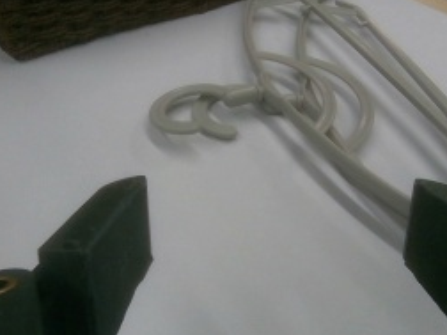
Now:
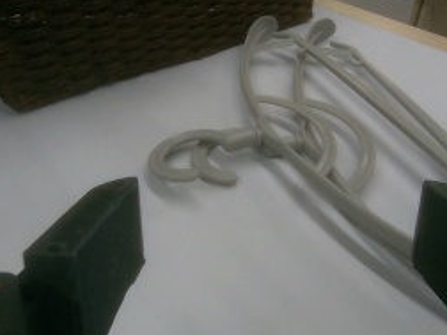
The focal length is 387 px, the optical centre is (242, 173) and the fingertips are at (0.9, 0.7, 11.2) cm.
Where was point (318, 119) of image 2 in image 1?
[319, 78]
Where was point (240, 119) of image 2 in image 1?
[241, 75]
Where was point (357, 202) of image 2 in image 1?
[354, 160]
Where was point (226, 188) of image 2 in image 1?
[226, 142]
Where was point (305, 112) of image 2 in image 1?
[307, 71]
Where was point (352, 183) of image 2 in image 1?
[349, 142]
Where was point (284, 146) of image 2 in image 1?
[285, 103]
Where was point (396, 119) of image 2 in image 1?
[397, 81]
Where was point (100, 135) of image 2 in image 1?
[101, 86]
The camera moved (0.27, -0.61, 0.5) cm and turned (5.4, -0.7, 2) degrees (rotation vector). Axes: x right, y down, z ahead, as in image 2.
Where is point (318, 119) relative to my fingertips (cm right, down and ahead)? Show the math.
Same point in image 1: (319, 78)
Lens distortion: small
Without the rotation = (319, 78) rotated by (-5.4, 0.7, -2) degrees = (320, 113)
Parallax in y = 113 - 119 = -6 px, too small to triangulate
Depth ≈ 30.2 cm
Right of the camera = (x - centre x) * depth / focal length = (318 - 242) * 30.2 / 387 = 5.9 cm
Down from the camera = (y - centre y) * depth / focal length = (119 - 173) * 30.2 / 387 = -4.2 cm
From the fingertips = (right, down, depth) - fingertips = (5.9, -4.2, 30.2) - (0.9, 0.7, 11.2) = (5.0, -4.9, 19.0) cm
Would the fingertips close on that exact spot? no
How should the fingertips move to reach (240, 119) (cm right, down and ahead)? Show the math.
Same point in image 1: (241, 75)
Lens distortion: small
Without the rotation = (241, 75) rotated by (-5.4, 0.7, -2) degrees = (243, 113)
Parallax in y = 113 - 119 = -6 px, too small to triangulate
Depth ≈ 33.4 cm
Right of the camera = (x - centre x) * depth / focal length = (240 - 242) * 33.4 / 387 = -0.2 cm
Down from the camera = (y - centre y) * depth / focal length = (119 - 173) * 33.4 / 387 = -4.7 cm
From the fingertips = (right, down, depth) - fingertips = (-0.2, -4.7, 33.4) - (0.9, 0.7, 11.2) = (-1.1, -5.4, 22.2) cm
Would the fingertips close on that exact spot? no
